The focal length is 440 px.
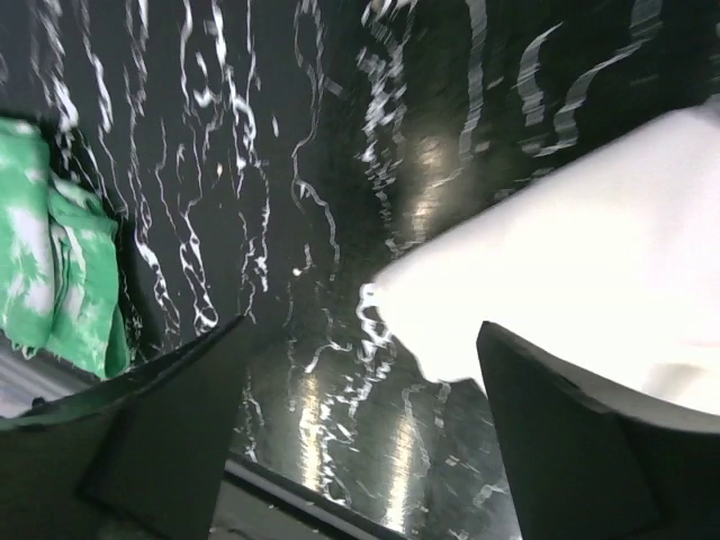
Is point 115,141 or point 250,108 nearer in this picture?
point 250,108

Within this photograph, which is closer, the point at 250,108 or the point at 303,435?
the point at 250,108

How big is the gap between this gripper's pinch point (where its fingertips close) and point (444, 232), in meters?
0.112

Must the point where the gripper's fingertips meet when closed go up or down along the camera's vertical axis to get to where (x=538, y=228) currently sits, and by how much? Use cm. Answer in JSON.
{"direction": "up", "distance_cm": 4.1}

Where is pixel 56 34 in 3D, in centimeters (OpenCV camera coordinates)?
(-24.2, -18.9, 34.2)

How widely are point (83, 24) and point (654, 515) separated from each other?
16.73 inches

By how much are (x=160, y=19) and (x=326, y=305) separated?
22.0 cm

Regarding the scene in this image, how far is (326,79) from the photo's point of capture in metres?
0.247

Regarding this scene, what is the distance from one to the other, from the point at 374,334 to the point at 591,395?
20.8 centimetres

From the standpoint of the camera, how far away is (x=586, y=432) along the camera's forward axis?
2.96 inches

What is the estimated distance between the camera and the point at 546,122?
0.667 ft

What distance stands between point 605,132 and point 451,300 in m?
0.112

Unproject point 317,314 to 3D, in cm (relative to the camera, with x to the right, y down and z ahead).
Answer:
(-3.2, 2.7, 30.5)

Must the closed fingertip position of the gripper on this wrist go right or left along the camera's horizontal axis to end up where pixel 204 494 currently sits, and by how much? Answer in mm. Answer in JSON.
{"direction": "left", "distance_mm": 38}

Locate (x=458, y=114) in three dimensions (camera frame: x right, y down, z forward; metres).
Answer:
(0.047, -0.081, 0.220)

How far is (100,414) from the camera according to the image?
0.072 meters

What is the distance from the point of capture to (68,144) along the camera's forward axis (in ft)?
1.243

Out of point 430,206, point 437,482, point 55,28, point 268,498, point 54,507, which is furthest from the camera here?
point 268,498

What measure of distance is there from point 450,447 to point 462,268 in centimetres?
12.8

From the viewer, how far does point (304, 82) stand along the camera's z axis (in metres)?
0.255

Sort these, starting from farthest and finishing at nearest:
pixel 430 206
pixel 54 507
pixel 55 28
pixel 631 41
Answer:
pixel 55 28
pixel 430 206
pixel 631 41
pixel 54 507

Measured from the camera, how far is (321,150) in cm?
26.4

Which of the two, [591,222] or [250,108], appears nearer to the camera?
[591,222]

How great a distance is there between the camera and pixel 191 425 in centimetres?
10.0

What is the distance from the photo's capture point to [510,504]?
28.0 cm

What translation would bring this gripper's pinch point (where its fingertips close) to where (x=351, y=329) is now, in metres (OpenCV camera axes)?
(-0.007, 0.017, 0.146)

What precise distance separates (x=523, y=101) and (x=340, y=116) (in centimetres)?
10.0
